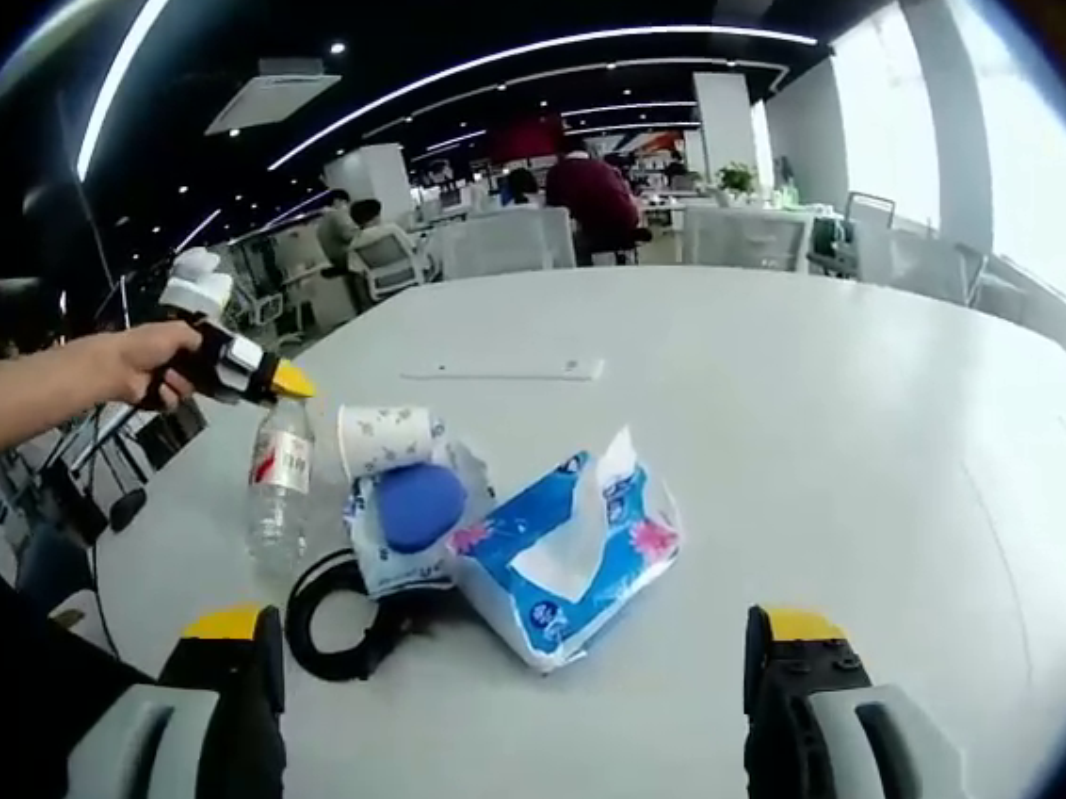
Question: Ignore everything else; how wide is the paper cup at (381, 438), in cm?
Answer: Probably around 5.8 cm.

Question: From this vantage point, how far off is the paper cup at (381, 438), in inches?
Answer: Roughly 13.8 in.

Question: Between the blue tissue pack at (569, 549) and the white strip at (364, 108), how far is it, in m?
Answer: About 5.216 m.

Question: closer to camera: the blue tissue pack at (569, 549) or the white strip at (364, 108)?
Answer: The blue tissue pack sits closer.

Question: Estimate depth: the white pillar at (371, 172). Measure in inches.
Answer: Somewhere near 171.4 in.

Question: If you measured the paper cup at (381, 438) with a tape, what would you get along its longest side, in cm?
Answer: 8.7 cm, roughly.

